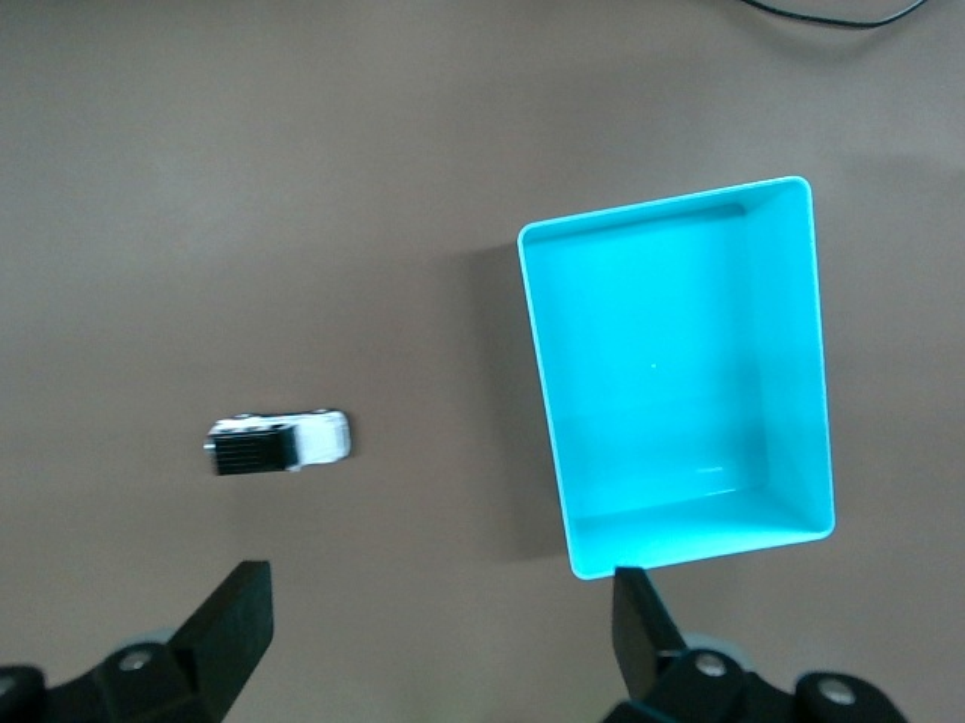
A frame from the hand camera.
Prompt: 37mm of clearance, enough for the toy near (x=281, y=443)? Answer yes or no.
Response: no

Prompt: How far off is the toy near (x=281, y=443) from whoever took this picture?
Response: about 56.0cm

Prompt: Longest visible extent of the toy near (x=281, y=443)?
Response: about 13.8cm

